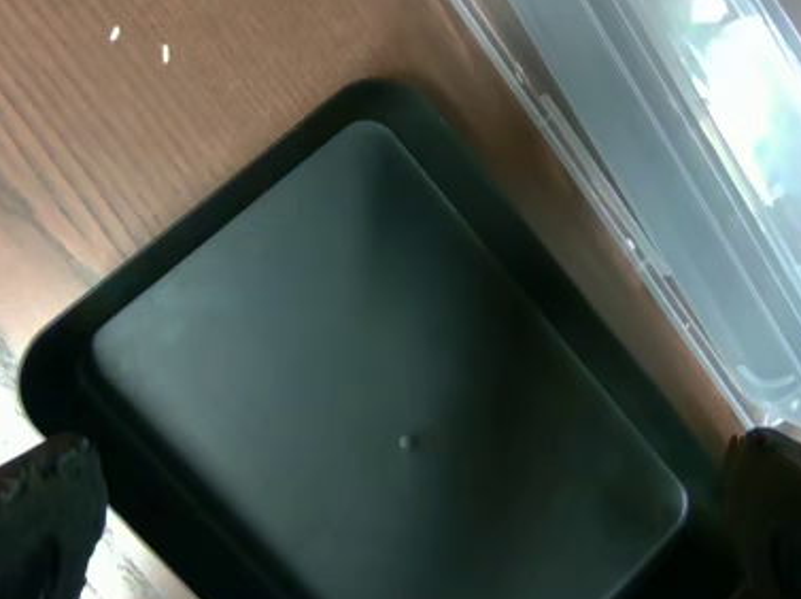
Looking down the gripper's axis, the fingertips are behind the black tray at [347, 381] by 169 mm.
For alignment with the black tray at [347, 381], the direction of travel is left.
